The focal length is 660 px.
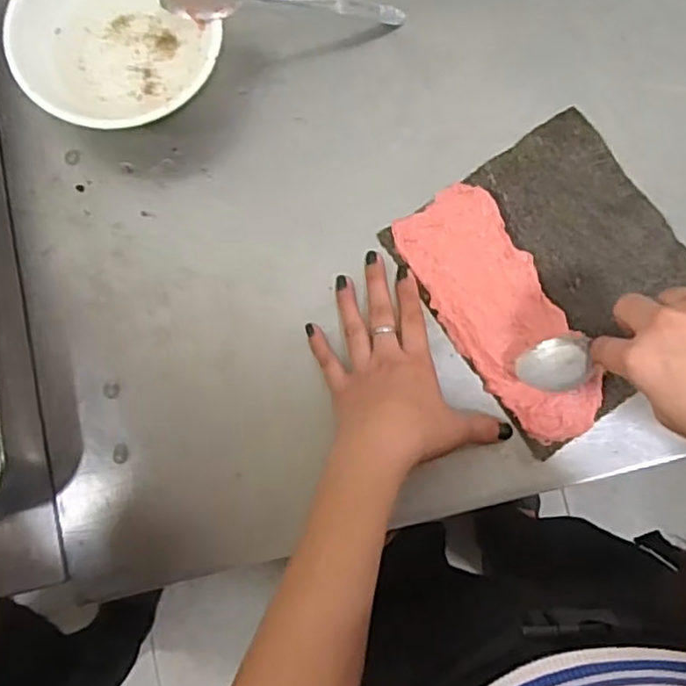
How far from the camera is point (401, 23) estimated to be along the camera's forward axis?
51.0cm

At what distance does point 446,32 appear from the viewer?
50.8 cm

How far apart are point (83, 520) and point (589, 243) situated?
0.404 meters

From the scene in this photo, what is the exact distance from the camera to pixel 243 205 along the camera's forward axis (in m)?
0.498

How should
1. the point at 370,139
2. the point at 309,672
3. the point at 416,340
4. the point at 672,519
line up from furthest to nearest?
the point at 672,519 → the point at 370,139 → the point at 416,340 → the point at 309,672

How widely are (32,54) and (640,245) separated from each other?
45.3cm

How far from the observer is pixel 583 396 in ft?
1.468

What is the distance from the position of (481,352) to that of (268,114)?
24.2cm

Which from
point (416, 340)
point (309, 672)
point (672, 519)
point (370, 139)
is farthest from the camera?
point (672, 519)

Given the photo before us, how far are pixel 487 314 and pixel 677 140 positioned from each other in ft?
0.657

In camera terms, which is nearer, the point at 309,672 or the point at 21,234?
the point at 309,672

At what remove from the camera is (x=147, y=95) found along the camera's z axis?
19.72 inches

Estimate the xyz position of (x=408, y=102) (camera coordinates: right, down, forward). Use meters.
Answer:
(0.052, -0.185, 0.503)

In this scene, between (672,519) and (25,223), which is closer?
(25,223)

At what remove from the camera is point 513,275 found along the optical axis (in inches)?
18.25

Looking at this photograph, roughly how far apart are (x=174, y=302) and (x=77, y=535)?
17.0 cm

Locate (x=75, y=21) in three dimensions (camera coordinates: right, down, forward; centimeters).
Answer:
(-19.3, -23.5, 50.3)

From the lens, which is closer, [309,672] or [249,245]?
[309,672]

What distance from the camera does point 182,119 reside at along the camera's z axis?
0.508 meters

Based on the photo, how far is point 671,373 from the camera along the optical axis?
11.83 inches

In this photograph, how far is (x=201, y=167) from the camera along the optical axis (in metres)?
0.507

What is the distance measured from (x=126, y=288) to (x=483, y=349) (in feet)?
0.847

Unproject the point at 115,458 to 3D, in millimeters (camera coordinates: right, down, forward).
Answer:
(-154, 80, 476)
